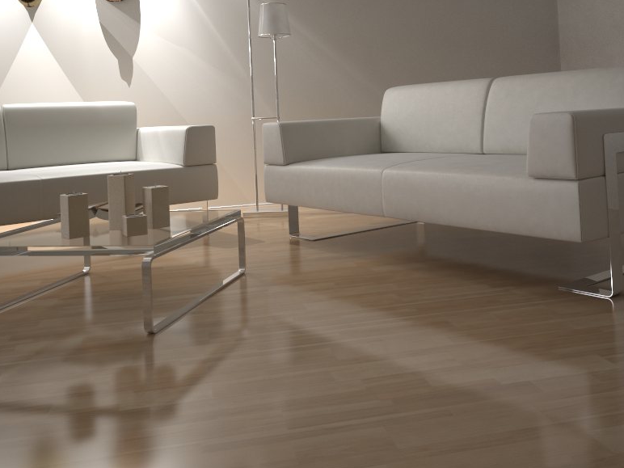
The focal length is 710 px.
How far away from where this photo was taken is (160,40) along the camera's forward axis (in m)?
4.69

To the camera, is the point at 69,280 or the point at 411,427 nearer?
the point at 411,427

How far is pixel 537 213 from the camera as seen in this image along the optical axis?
2214 millimetres

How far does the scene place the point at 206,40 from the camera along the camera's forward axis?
474 cm

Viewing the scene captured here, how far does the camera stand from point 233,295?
2.53 m

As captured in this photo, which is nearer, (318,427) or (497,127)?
(318,427)

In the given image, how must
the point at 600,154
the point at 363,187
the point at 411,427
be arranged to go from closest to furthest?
the point at 411,427, the point at 600,154, the point at 363,187

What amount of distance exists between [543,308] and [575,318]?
12cm

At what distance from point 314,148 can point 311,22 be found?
5.83 feet

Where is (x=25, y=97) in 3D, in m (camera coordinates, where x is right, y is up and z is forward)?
(-1.86, 0.88, 4.59)

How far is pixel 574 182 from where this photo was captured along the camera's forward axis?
210 centimetres

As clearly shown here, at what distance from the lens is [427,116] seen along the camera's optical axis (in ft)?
11.1

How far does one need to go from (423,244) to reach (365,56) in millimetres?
2171

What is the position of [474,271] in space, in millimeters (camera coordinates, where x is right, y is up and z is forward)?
(598, -137, 2664)

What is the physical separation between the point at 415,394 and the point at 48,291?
167 cm

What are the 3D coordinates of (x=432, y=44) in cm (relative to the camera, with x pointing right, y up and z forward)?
(89, 138, 505)

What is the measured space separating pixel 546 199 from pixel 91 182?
2125mm

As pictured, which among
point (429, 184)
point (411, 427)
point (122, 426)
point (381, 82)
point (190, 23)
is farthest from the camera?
point (381, 82)

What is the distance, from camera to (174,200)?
3.63 meters

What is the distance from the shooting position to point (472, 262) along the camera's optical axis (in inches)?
111

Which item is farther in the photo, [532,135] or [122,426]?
[532,135]

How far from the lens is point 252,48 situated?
15.8 feet

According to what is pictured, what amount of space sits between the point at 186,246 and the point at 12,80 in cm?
200
